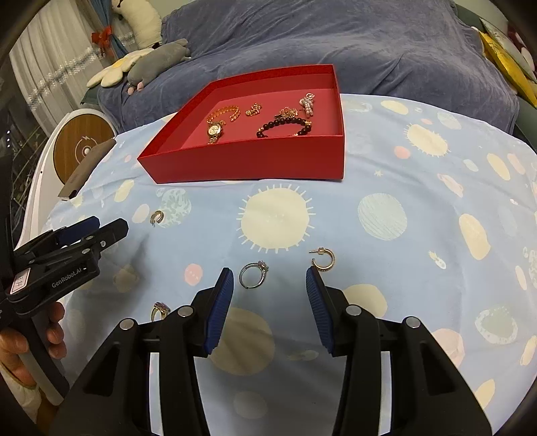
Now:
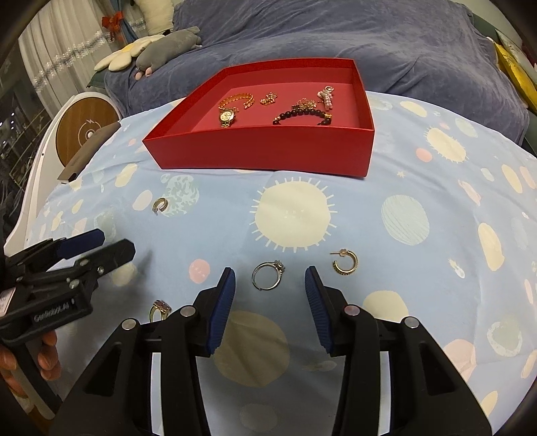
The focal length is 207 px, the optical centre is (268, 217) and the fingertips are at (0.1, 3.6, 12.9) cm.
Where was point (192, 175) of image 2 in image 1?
[184, 188]
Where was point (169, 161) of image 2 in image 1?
[163, 176]
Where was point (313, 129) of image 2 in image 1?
[292, 139]
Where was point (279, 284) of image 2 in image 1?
[263, 282]
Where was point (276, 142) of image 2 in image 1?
[259, 153]
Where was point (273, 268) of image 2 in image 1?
[257, 268]
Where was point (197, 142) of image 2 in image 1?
[188, 157]
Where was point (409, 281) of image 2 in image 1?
[387, 275]
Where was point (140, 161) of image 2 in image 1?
[137, 177]
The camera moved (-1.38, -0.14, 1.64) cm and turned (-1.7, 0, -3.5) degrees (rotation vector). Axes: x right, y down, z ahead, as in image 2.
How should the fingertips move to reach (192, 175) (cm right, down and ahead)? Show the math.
In image 1: (184, 188)
Lens distortion: small
Without the rotation = (184, 188) rotated by (1.7, 0, 3.5) degrees = (186, 177)
Shift in x = 186 - 192 = -6 px, too small to triangulate
Estimated depth ≈ 20.3 cm
Right of the camera ≈ -8.0 cm
Down from the camera ≈ -4.4 cm
From the fingertips = (right, down, depth) - fingertips = (-8.0, -4.4, 20.3) - (0.1, 3.6, 12.9) = (-8.1, -8.0, 7.4) cm
Between the fingers? no
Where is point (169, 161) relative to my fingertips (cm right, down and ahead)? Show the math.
In image 1: (163, 176)
Lens distortion: too large to triangulate
Estimated depth ≈ 21.6 cm
Right of the camera ≈ -11.6 cm
Down from the camera ≈ -6.5 cm
From the fingertips = (right, down, depth) - fingertips = (-11.6, -6.5, 21.6) - (0.1, 3.6, 12.9) = (-11.7, -10.1, 8.7) cm
Between the fingers? no
